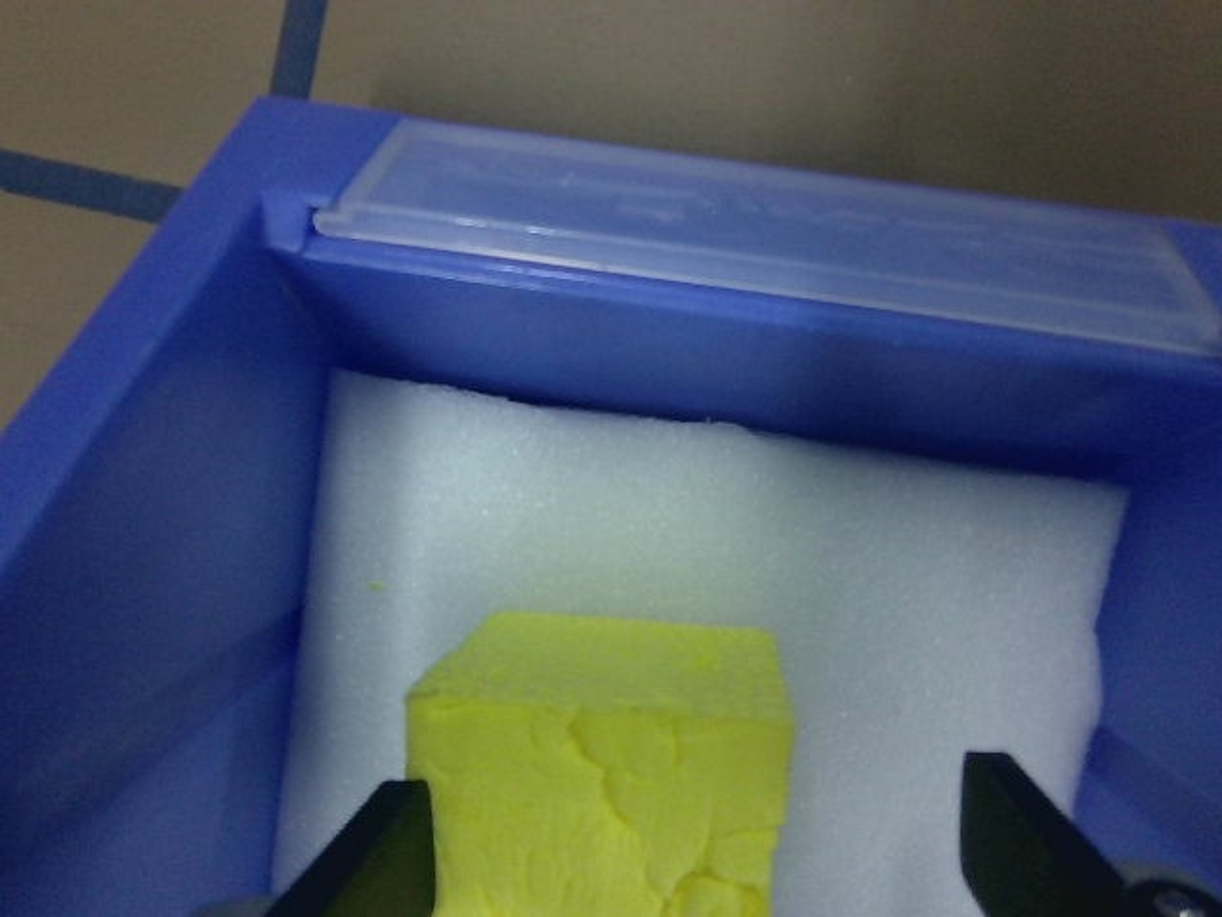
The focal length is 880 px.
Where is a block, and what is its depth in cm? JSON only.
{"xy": [600, 759], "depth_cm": 13.4}
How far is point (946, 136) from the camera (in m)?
0.21
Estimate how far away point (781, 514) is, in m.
0.19
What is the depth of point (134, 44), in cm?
21.5
